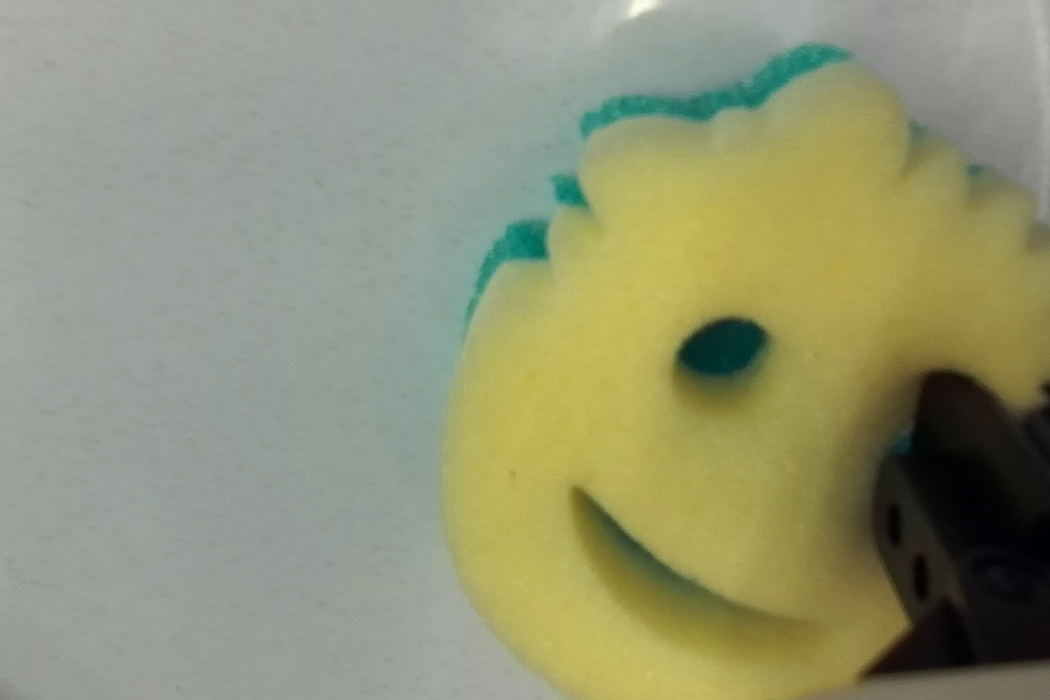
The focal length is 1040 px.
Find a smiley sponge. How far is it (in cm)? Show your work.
Position in the image: (695, 432)
Opposite edges: (536, 671), (924, 134)
Size in pixels = √((924 − 536)² + (671 − 134)²) = 663 px
Actual size ≈ 9.7 cm
Distance from the camera = focal length × actual size / size in pixels = 1040 × 9.7 / 663 = 15.2 cm
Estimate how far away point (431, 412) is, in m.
0.184
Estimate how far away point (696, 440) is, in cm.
15.0
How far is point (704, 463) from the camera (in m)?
0.151
